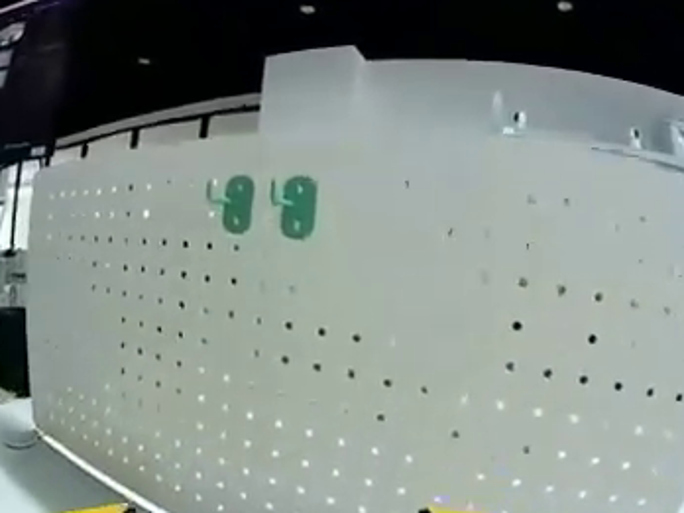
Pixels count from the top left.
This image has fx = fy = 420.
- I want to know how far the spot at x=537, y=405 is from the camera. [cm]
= 23.2
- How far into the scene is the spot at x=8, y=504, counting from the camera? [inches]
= 10.6
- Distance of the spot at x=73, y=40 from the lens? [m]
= 0.542
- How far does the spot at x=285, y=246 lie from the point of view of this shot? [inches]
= 11.7
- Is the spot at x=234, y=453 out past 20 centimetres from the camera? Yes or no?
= yes
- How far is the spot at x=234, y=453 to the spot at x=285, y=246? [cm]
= 17.6
